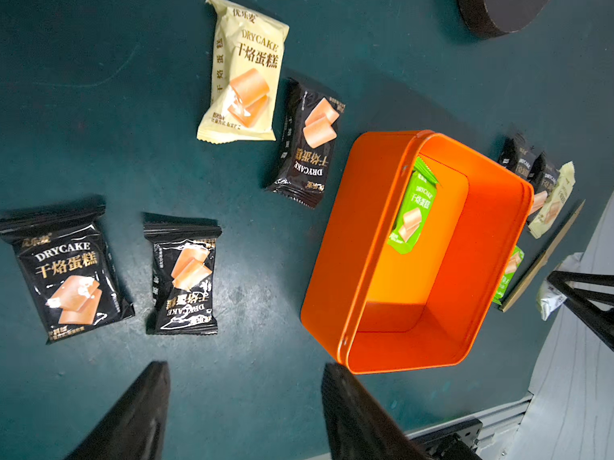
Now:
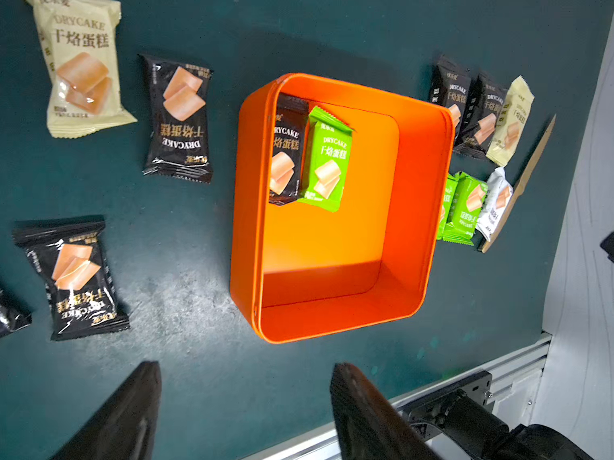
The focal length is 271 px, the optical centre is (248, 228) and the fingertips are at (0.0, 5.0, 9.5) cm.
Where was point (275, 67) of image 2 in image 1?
[389, 113]
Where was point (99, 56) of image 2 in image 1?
[265, 74]
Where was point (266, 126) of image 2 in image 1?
[400, 173]
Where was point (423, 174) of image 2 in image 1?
[491, 237]
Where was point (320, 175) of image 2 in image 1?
[406, 220]
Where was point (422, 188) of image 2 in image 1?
[486, 250]
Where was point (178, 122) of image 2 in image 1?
[310, 149]
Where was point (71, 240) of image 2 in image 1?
[195, 242]
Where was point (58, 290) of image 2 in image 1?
[173, 288]
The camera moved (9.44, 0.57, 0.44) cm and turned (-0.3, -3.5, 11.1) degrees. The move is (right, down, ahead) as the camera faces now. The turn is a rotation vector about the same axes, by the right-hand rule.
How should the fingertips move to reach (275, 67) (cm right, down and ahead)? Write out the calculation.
In image 1: (389, 113)
Lens distortion: small
Corrected for the turn = (389, 113) rotated by (0.3, 3.5, -11.1) degrees = (385, 80)
Shift in x = 385 − 275 = 110 px
Pixels from centre = 385 − 248 = 137 px
Depth = (focal length × move right − pixels from centre × move ahead) / shift = (271 × 9.44 − 137 × 0.44) / 110 = (2558.24 − 60.28) / 110 = 2497.96 / 110 = 22.7 cm
Right of the camera ≈ 2.3 cm
Down from the camera ≈ -12.6 cm
From the fingertips = (right, down, depth) − fingertips = (2.3, -12.6, 22.7) − (0.0, 5.0, 9.5) = (2.3, -17.6, 13.2) cm
Is that point where the fingertips would close? no
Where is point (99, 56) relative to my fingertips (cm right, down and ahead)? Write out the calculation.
In image 1: (265, 74)
Lens distortion: small
Corrected for the turn = (265, 74) rotated by (0.3, 3.5, -11.1) degrees = (251, 70)
Shift in x = 251 − 99 = 152 px
Pixels from centre = 251 − 248 = 3 px
Depth = (focal length × move right − pixels from centre × move ahead) / shift = (271 × 9.44 − 3 × 0.44) / 152 = (2558.24 − 1.32) / 152 = 2556.92 / 152 = 16.8 cm
Right of the camera ≈ -9.3 cm
Down from the camera ≈ -10.0 cm
From the fingertips = (right, down, depth) − fingertips = (-9.3, -10.0, 16.8) − (0.0, 5.0, 9.5) = (-9.3, -15.0, 7.3) cm
Is that point where the fingertips would close? no
